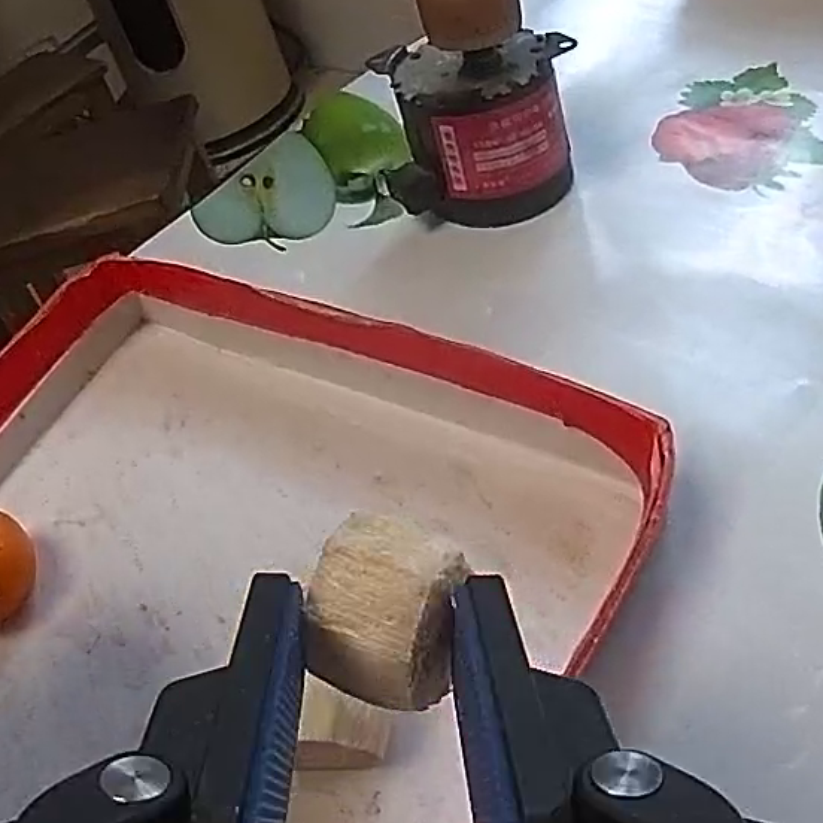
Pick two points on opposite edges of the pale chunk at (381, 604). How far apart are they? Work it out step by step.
Actual size ≈ 2.8 cm
Endpoints: (363, 704), (399, 514)
Apparent size = √((399 - 363)² + (704 - 514)²) = 193 px
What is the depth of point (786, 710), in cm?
17.9
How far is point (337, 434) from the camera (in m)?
0.265
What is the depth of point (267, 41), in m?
2.007
